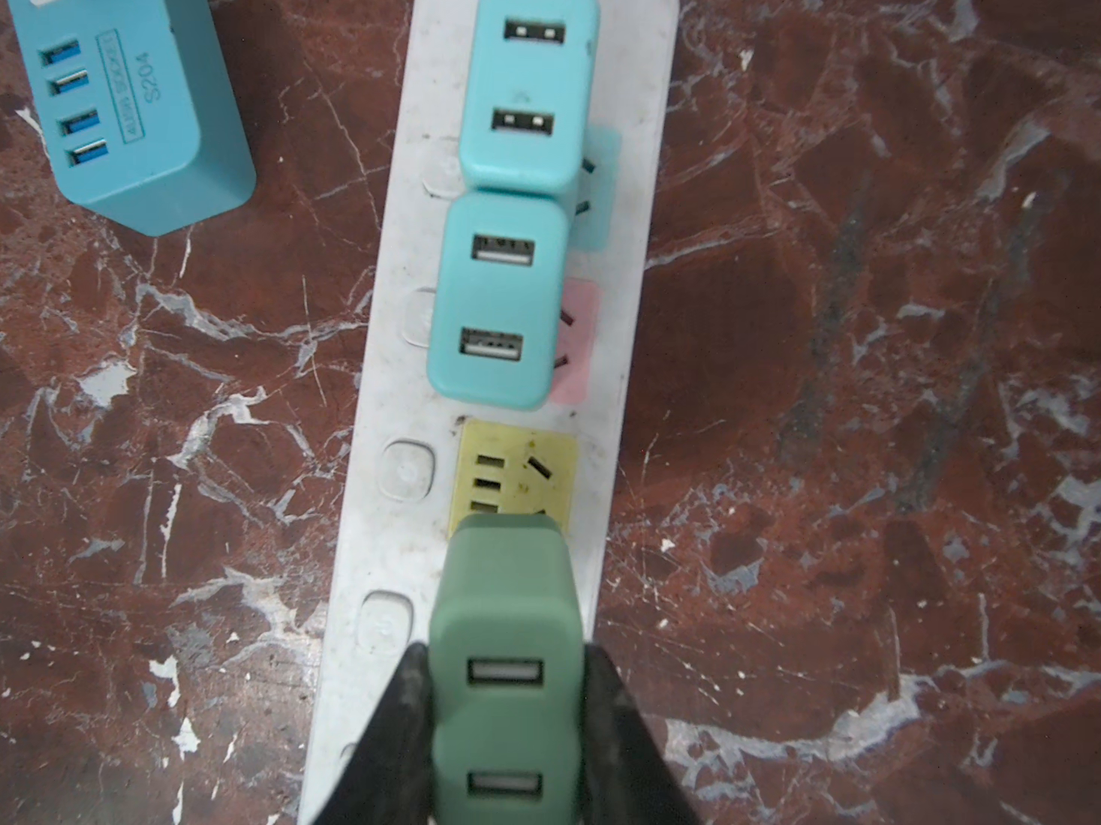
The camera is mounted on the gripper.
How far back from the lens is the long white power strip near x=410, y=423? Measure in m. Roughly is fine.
I'd say 0.15 m.
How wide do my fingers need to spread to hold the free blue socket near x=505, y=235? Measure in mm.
About 25 mm.
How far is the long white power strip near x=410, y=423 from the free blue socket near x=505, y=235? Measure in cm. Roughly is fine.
Around 7 cm, point to point.
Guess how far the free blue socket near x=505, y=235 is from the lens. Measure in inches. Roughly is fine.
4 in or so.
